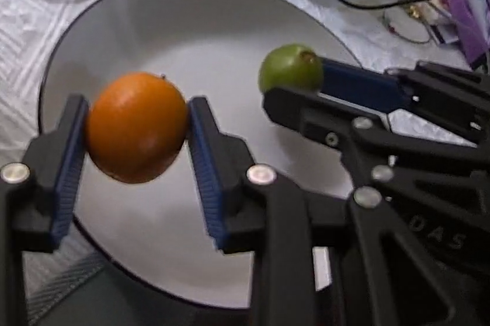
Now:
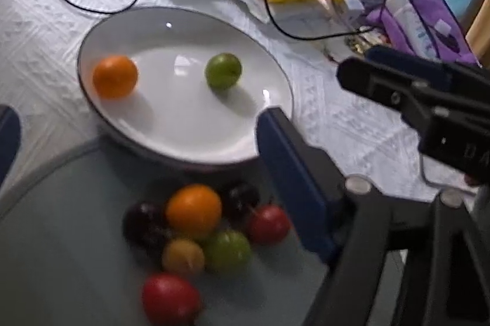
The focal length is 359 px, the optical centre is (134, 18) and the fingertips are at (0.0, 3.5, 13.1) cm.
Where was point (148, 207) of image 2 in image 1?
out of view
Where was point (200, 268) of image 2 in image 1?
out of view
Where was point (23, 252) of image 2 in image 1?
out of view
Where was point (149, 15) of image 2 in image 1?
out of view
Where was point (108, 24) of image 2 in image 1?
[96, 15]
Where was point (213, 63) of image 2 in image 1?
[272, 68]
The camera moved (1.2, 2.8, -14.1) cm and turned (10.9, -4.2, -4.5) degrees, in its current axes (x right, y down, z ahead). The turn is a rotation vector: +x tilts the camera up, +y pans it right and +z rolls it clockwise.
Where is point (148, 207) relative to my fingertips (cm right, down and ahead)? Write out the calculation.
Match in image 1: out of view, so can't triangulate
Depth by eye ≈ 17.9 cm
Right of the camera ≈ 0.8 cm
Down from the camera ≈ 10.5 cm
From the fingertips = (right, down, depth) − fingertips = (0.8, 10.5, 17.9) − (0.0, 3.5, 13.1) = (0.8, 7.0, 4.8) cm
Would the fingertips close on that exact spot? no
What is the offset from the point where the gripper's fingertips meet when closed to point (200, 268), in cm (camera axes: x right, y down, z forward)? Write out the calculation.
Match in image 1: out of view, so can't triangulate
Depth by eye ≈ 16.0 cm
Right of the camera ≈ 3.6 cm
Down from the camera ≈ 13.8 cm
From the fingertips = (right, down, depth) − fingertips = (3.6, 13.8, 16.0) − (0.0, 3.5, 13.1) = (3.6, 10.3, 2.9) cm
Would the fingertips close on that exact spot? no
